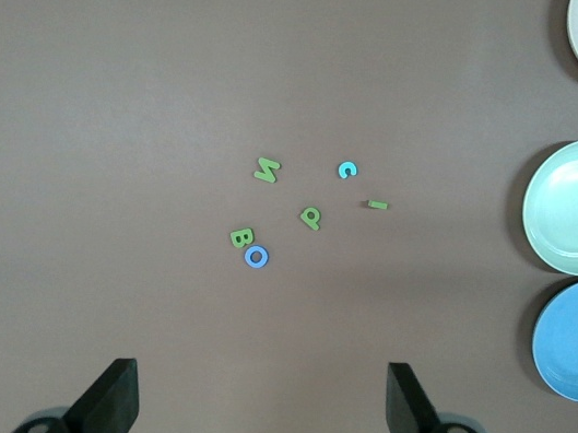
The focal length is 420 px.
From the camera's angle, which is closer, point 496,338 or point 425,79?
point 425,79

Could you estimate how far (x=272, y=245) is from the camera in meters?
0.632

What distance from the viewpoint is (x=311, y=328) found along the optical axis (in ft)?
2.121

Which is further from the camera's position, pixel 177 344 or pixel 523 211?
pixel 177 344

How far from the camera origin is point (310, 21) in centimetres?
59.5

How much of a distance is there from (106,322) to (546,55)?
29.84 inches

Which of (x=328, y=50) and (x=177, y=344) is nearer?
(x=328, y=50)

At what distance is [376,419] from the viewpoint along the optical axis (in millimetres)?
664

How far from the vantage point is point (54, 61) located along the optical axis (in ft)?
1.965

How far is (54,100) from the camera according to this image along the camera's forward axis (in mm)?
605

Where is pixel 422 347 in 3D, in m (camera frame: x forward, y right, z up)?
(0.651, 0.207, -0.203)

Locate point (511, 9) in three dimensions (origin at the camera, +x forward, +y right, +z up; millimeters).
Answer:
(595, 314, 292)

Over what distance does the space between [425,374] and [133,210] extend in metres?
0.513

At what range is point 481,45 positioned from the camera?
0.600 metres

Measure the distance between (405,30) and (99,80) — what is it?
0.439 meters

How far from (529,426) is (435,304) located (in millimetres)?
261

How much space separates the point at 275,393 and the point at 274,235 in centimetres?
25.0

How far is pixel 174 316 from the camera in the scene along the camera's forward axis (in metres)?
0.643

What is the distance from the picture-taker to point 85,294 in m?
0.638

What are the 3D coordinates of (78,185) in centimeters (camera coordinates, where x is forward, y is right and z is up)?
(61.9, -30.9, 4.6)

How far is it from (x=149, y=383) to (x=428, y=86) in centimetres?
61.4
